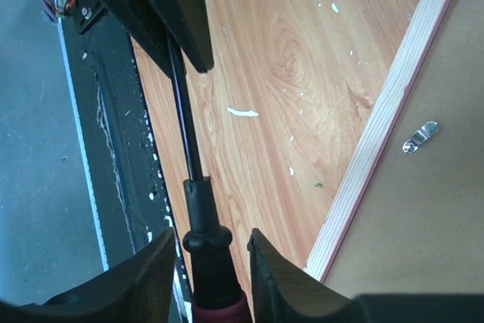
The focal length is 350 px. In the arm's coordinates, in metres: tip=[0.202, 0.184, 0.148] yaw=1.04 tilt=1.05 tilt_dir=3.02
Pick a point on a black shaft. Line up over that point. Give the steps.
Black shaft: pixel (180, 92)
Where the gripper would land: (322, 225)
Offset right in the image ≈ 0.020 m (measured in the arm's xy plane; from this camera angle, the point appears left of the landing spot)
Offset up in the image ≈ 0.047 m
Image right, in the arm's axes = (cos(yaw), sin(yaw)) = (cos(1.04), sin(1.04)) = (0.506, 0.862)
Image up, in the arm's axes = (-sin(yaw), cos(yaw)) = (-0.862, 0.506)
Move = offset right × image right + offset up × image up = 0.020 × (0.506, 0.862) + 0.047 × (-0.862, 0.506) = (-0.030, 0.041) m
Goal = tip + move = (0.202, 0.184) + (-0.030, 0.041) = (0.172, 0.225) m
Length of the move = √((-0.030)² + 0.041²) = 0.051 m
Lined up before moving (within 0.02 m)? 0.051 ≥ 0.02, so no
